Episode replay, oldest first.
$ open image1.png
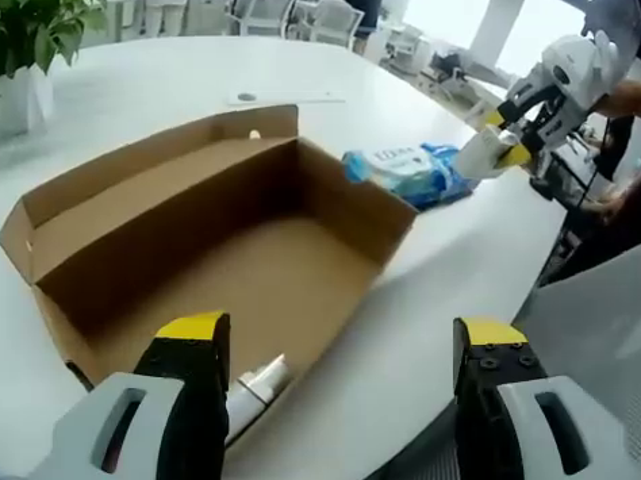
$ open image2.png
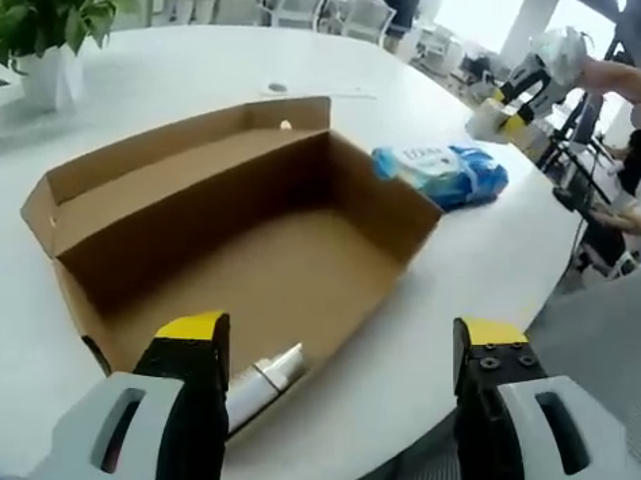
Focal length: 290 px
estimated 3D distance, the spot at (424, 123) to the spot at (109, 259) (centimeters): 66
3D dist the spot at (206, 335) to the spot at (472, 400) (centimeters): 9
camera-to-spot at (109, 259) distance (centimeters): 17
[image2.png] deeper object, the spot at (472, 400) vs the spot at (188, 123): spot at (188, 123)
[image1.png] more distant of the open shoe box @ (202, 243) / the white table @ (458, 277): white table
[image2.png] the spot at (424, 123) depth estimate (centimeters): 60
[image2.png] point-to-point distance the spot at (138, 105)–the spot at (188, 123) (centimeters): 18
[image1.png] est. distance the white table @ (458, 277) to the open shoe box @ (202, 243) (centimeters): 31
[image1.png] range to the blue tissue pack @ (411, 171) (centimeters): 35
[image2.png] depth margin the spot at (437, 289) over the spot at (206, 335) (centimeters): 22
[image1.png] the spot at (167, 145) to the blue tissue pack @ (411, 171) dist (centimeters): 32
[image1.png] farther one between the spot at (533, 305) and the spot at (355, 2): spot at (355, 2)
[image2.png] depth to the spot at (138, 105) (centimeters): 38
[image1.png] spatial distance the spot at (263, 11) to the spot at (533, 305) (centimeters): 295
